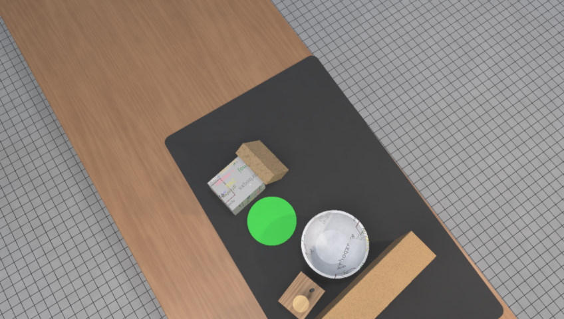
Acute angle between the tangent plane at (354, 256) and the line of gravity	32°
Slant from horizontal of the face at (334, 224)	55°
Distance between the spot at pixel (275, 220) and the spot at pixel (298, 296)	17.7 centimeters
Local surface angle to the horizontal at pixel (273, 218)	0°
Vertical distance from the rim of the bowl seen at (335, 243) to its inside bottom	5.1 centimeters
